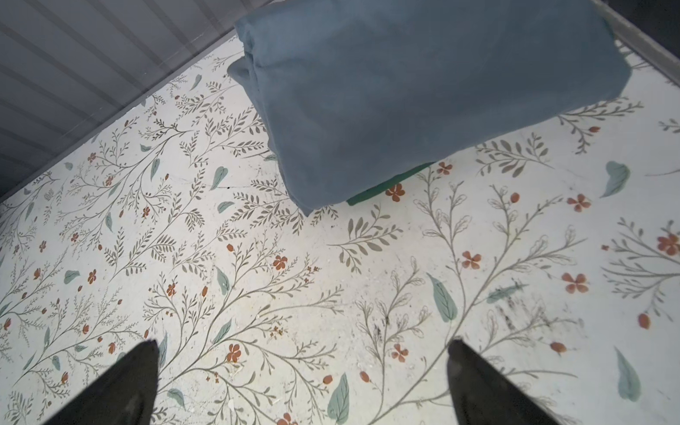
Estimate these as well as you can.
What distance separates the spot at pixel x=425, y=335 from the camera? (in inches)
9.5 in
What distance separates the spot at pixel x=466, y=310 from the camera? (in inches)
9.4 in
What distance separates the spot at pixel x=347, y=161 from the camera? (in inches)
9.4 in
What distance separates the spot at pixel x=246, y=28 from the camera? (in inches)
10.7 in
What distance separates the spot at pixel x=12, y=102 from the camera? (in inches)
15.1 in
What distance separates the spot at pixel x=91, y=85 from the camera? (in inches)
16.3 in
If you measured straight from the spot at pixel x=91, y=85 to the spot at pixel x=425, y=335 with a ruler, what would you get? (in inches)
22.5 in
